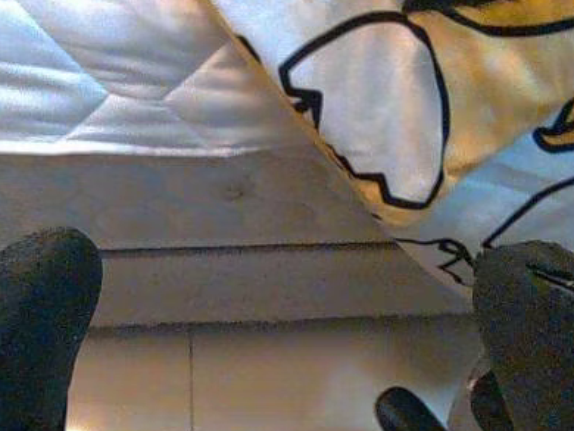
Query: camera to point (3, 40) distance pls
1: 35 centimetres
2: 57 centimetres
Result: 1
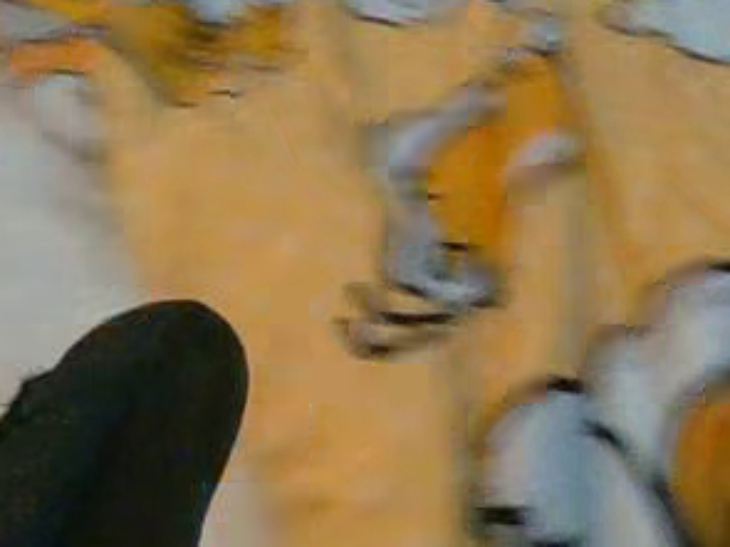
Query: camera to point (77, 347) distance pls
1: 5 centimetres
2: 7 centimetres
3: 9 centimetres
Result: 3
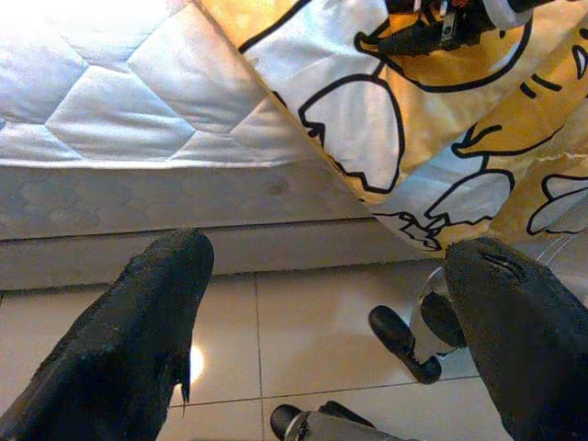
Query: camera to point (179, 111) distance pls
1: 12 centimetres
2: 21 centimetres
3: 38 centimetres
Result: 3
